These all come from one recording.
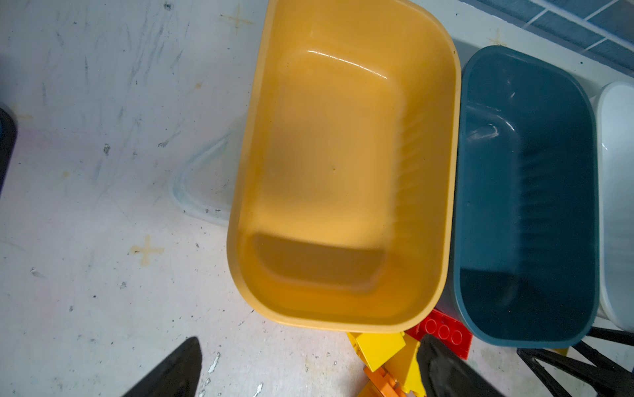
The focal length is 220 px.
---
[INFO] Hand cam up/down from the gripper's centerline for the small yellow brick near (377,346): Down
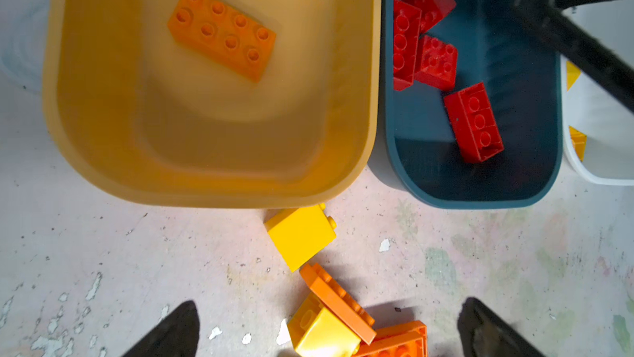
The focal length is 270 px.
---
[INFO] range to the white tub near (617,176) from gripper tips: 32.6 cm
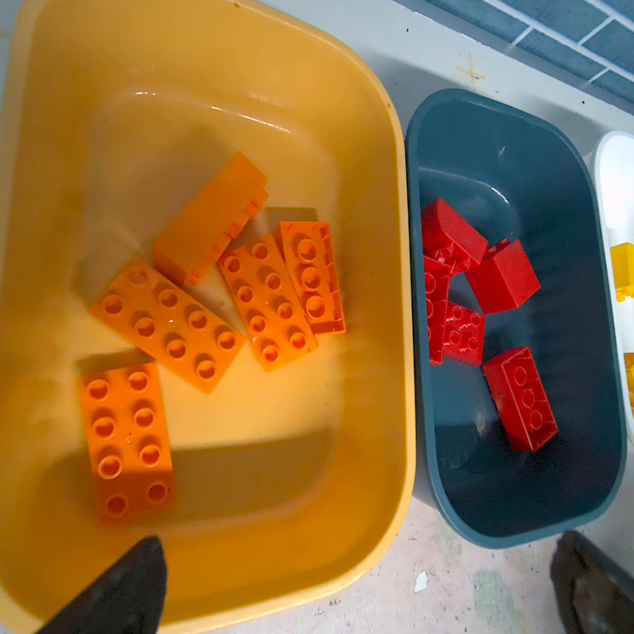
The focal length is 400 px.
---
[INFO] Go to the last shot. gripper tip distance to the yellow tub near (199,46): 22.3 cm
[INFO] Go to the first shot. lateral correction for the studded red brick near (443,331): Right
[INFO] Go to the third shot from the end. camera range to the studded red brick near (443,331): 21.9 cm
